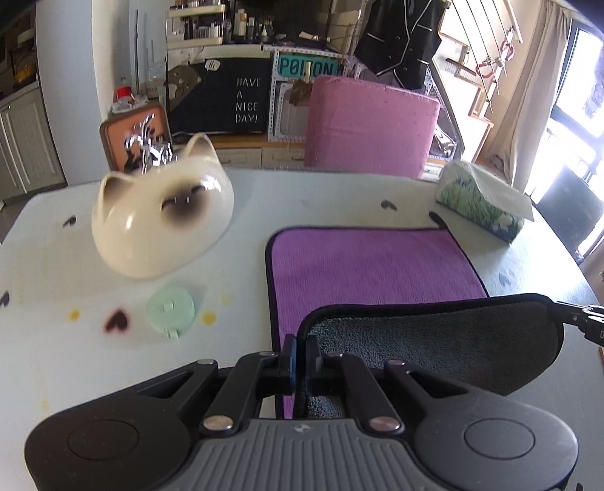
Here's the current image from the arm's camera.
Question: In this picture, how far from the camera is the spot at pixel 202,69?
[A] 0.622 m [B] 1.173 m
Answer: [B] 1.173 m

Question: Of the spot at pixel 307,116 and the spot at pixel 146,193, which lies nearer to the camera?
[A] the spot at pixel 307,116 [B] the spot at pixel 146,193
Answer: [B] the spot at pixel 146,193

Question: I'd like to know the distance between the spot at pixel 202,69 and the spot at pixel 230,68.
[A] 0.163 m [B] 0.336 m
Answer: [A] 0.163 m

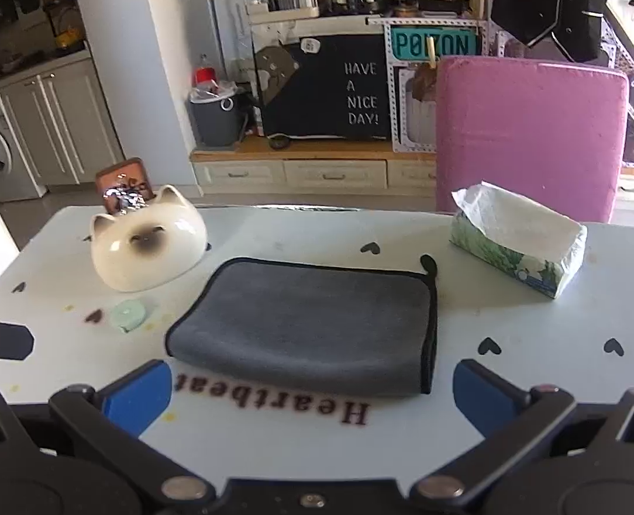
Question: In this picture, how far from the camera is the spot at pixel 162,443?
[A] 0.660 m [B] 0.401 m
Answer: [B] 0.401 m

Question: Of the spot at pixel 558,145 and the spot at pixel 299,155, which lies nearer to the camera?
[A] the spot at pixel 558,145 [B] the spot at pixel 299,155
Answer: [A] the spot at pixel 558,145

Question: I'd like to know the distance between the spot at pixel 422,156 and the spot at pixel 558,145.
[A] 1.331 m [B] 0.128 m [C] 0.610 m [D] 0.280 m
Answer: [C] 0.610 m

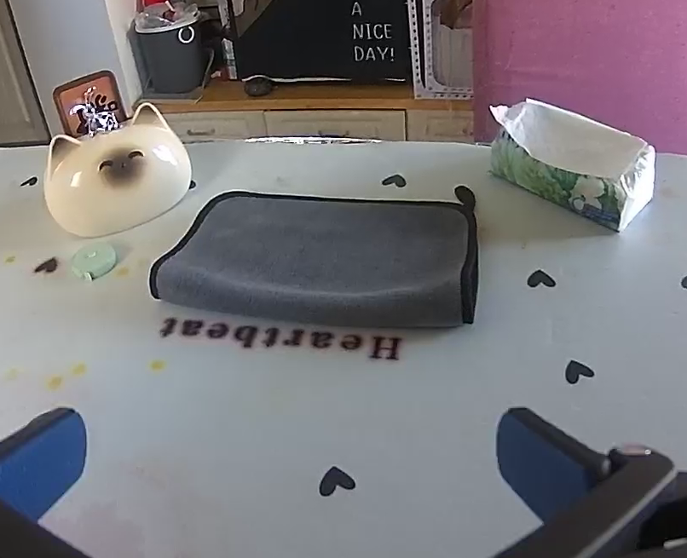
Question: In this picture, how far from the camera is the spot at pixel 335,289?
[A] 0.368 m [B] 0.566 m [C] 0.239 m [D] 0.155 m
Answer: [B] 0.566 m

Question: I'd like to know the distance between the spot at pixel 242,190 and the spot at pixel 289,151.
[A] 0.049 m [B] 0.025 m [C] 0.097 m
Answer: [C] 0.097 m

